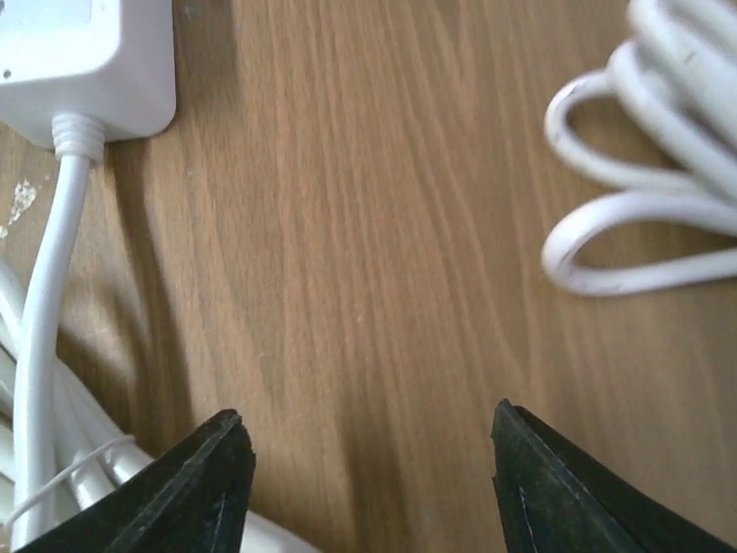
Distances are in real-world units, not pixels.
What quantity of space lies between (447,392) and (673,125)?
91 mm

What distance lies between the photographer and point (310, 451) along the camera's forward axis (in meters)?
0.12

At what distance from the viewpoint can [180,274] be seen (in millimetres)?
135

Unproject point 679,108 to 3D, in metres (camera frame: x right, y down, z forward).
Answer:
(0.079, -0.043, 0.114)

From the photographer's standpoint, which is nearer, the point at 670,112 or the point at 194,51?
the point at 670,112

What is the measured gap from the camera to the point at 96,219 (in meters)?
0.14

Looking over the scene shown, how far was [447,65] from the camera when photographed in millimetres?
148

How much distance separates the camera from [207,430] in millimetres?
79

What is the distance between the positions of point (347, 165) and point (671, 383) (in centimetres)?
11.5

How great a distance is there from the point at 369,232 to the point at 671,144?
84mm

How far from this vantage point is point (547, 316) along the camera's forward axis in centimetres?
13.1

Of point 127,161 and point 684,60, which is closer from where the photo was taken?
point 684,60

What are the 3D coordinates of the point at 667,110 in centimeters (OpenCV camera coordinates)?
(7.5, -4.3, 11.3)

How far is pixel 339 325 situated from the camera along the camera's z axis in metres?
0.13

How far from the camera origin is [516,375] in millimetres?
128

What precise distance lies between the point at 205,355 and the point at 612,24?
17.0 centimetres

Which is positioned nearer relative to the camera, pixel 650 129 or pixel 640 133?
pixel 650 129

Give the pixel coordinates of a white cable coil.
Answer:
(645, 184)
